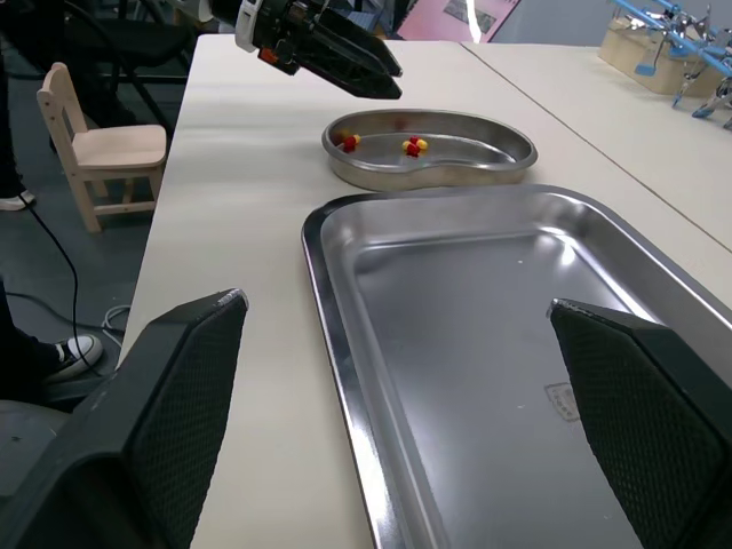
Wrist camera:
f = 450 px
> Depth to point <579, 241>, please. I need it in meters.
Approximately 0.300 meters.
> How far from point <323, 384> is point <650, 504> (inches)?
I'd say 5.9 inches.
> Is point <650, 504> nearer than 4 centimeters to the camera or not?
no
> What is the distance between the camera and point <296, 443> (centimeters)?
It's 18.1 centimeters away.
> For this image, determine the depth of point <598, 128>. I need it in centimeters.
46.4 centimeters from the camera.
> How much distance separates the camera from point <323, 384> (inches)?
Around 8.0 inches.
